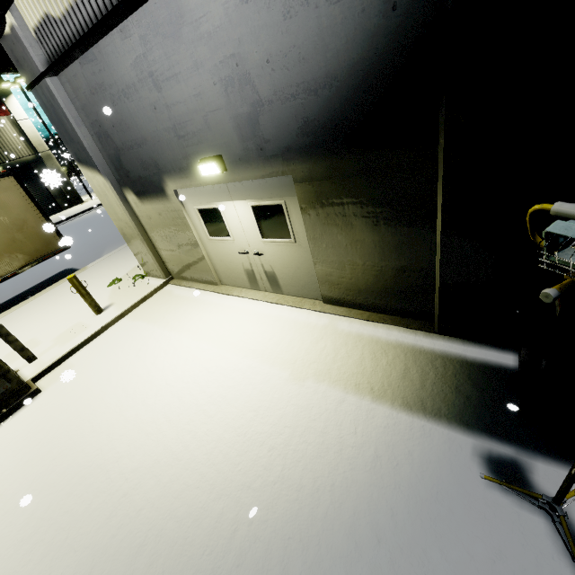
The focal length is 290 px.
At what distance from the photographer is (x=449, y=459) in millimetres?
3012

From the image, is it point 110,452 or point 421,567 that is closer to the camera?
point 421,567

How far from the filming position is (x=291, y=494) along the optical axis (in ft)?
10.3

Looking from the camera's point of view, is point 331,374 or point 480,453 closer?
point 480,453

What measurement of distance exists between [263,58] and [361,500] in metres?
5.13

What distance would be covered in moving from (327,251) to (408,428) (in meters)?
2.78

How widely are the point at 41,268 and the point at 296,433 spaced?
52.0 feet

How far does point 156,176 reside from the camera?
6.02m

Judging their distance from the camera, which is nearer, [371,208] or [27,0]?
[371,208]

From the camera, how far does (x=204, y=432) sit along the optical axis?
4031 millimetres

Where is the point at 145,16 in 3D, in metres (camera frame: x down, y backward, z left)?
(-3.80, -4.03, 2.00)

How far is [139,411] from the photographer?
4.65 metres

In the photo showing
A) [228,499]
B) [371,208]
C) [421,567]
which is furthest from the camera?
[371,208]

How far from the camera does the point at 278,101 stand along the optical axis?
148 inches

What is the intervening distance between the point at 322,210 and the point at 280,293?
2399 millimetres

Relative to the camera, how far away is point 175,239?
710cm

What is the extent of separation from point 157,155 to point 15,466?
5.70 meters

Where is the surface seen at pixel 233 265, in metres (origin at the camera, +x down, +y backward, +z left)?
(-0.51, -6.61, 1.25)

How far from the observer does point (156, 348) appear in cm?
594

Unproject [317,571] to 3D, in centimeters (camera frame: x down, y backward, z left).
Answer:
(255, -258, -27)

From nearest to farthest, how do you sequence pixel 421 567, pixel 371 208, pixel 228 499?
pixel 421 567 < pixel 228 499 < pixel 371 208

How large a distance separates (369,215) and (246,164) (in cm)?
214

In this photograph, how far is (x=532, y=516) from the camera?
2.51m
